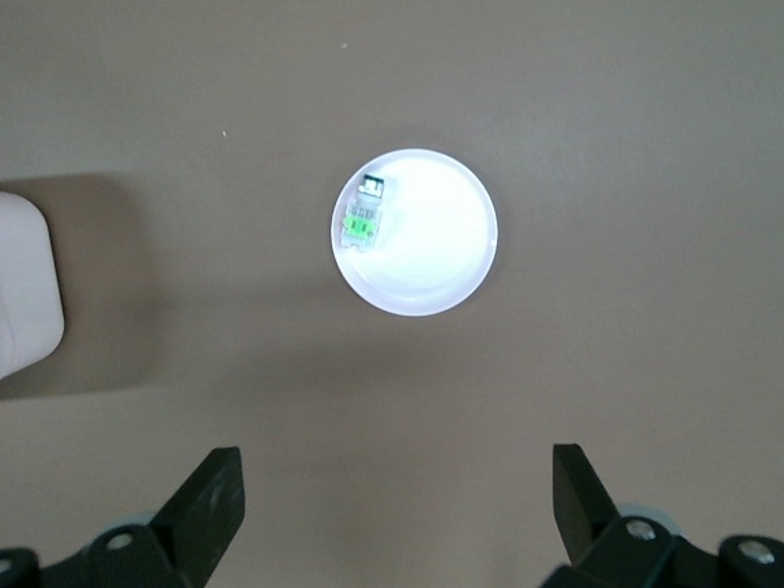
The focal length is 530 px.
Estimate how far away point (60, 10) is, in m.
0.58
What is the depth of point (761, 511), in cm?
62.9
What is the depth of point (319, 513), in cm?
64.3
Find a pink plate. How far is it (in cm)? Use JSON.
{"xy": [430, 262], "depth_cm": 60.3}
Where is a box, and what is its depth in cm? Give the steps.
Position in the image: (22, 282)
Endpoints: (29, 200), (29, 365)
Apparent size = 365 − 200 = 165 px
Physical size ≈ 18.4 cm
Depth = focal length × physical size / apparent size = 530 × 18.4 / 165 = 59.1 cm
